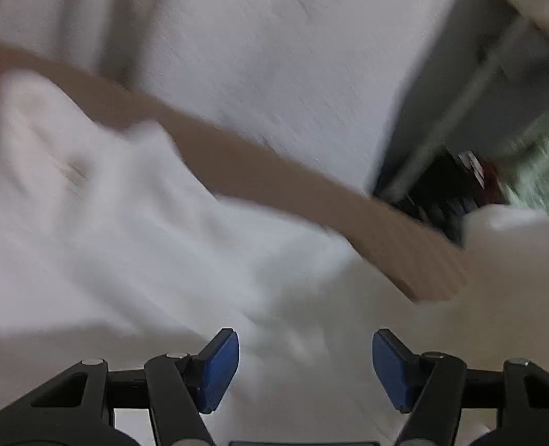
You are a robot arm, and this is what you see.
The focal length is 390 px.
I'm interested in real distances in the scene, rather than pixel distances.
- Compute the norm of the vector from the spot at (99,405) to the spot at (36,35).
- Best guess: 70.5 centimeters.
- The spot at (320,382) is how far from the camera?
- I'd estimate 23.6 centimeters.
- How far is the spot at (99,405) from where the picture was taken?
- Looks like 7.4 centimeters.
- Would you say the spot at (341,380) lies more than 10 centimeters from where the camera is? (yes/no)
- yes
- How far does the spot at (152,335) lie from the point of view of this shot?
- Roughly 21.0 centimeters from the viewpoint.
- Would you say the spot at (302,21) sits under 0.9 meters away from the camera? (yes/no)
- yes
